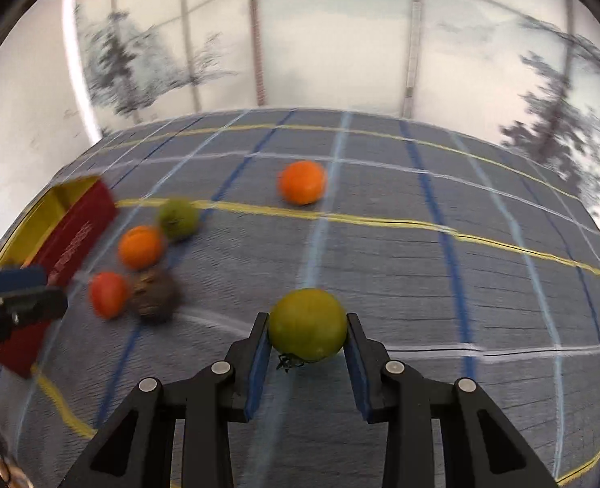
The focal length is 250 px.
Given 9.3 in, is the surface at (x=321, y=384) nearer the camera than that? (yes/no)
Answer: yes
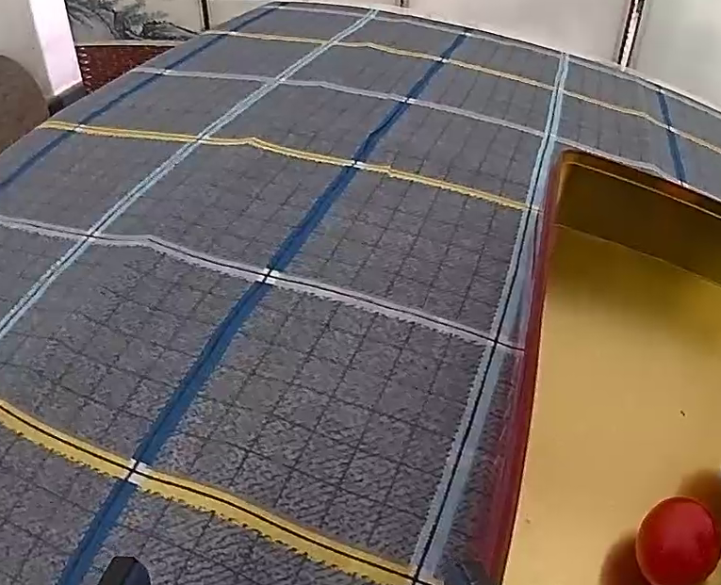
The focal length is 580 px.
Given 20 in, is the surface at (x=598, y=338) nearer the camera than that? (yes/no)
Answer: yes
